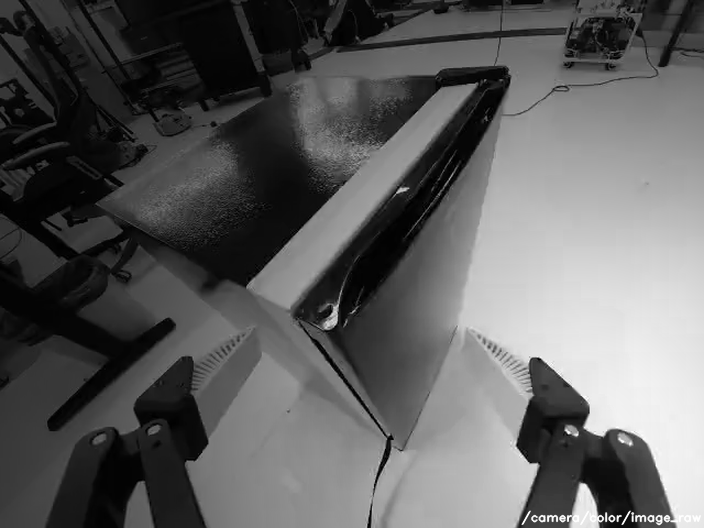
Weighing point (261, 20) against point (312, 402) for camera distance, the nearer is point (312, 402).
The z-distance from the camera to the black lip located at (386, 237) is 22.7 centimetres.
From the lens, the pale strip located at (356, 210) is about 24.3 centimetres away.
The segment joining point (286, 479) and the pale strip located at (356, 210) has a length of 87.5 centimetres.
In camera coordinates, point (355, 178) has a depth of 27.7 centimetres.
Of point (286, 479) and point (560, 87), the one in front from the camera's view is point (286, 479).
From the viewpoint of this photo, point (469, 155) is 31.1 centimetres away.
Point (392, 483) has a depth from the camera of 72.5 centimetres.
